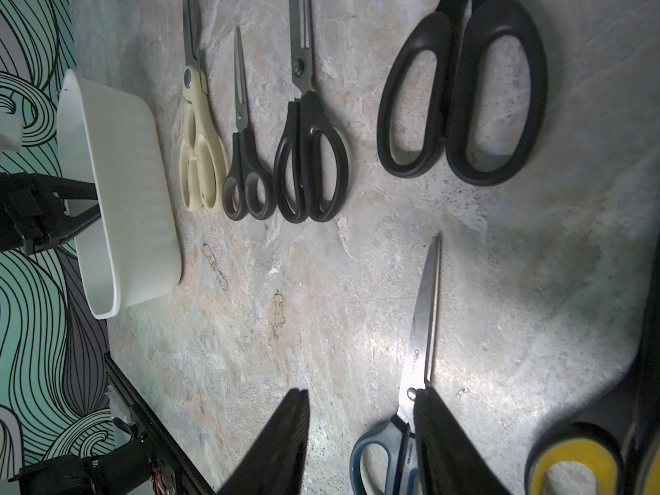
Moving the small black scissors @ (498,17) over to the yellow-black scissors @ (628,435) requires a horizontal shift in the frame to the right.
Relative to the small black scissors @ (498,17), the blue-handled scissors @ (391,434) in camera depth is farther.
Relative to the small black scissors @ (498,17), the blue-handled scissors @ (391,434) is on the left in the image.
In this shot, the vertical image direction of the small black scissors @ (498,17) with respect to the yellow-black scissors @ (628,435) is up.
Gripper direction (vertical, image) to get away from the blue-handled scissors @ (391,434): up.
